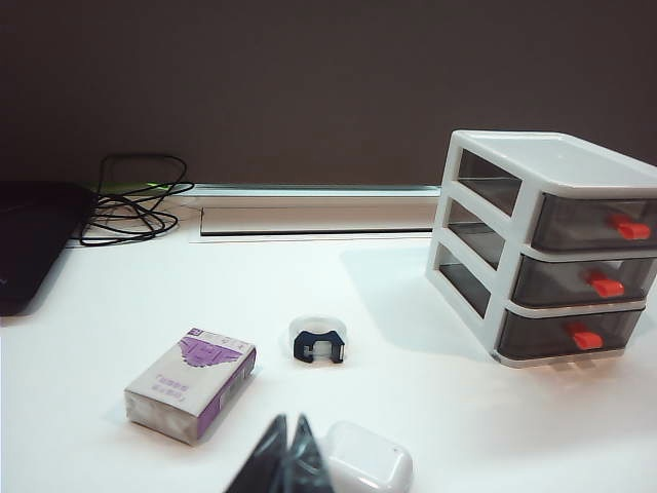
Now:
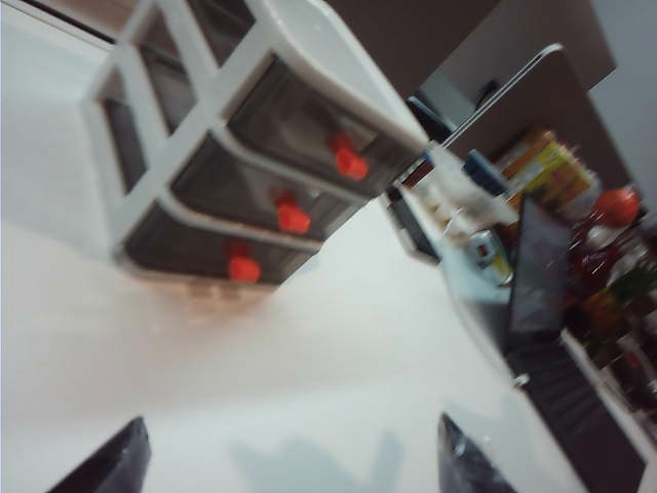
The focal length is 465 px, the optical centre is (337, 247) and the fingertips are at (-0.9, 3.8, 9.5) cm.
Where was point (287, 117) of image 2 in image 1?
[569, 223]
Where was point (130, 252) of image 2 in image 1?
[502, 351]
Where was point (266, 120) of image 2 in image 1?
[555, 231]
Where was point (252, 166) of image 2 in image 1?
[560, 264]
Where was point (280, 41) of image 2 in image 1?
[543, 184]
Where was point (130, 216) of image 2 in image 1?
[493, 326]
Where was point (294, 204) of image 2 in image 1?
[603, 276]
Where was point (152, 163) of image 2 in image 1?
[491, 289]
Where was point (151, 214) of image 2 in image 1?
[506, 318]
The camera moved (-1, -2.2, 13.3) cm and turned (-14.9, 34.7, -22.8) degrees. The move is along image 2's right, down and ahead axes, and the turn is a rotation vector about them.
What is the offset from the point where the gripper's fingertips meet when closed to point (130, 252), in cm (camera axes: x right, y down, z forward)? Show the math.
Match in image 1: (502, 351)
Lens distortion: small
With the camera's turn undone = (502, 351) rotated by (14.9, -34.7, 22.8) degrees = (189, 225)
Disparity in x = 189 − 130 = 59 px
Pixels from centre = 189 − 337 = -148 px
Depth = (focal length × move right − pixels from centre × move ahead) / disparity = (465 × (-1) − (-148) × 13.3) / 59 = (-465 − (-1968.4)) / 59 = 1503.4 / 59 = 25.5 cm
Right of the camera = (x − centre x) × depth / focal length = (130 − 337) × 25.5 / 465 = -11.4 cm
Down from the camera = (y − centre y) × depth / focal length = (252 − 247) × 25.5 / 465 = 0.3 cm
Offset = (right, down, depth) − fingertips = (-11.4, 0.3, 25.5) − (-0.9, 3.8, 9.5) = (-10.5, -3.5, 16.0) cm
Would the fingertips close on that exact spot? no
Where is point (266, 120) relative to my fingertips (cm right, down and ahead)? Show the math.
Match in image 1: (555, 231)
Lens distortion: small, but the parallax is too slight for a reliable depth
Estimated depth ≈ 22.4 cm
Right of the camera = (x − centre x) × depth / focal length = (266 − 337) × 22.4 / 465 = -3.4 cm
Down from the camera = (y − centre y) × depth / focal length = (120 − 247) × 22.4 / 465 = -6.1 cm
Offset = (right, down, depth) − fingertips = (-3.4, -6.1, 22.4) − (-0.9, 3.8, 9.5) = (-2.5, -9.9, 12.9) cm
Would the fingertips close on that exact spot? no
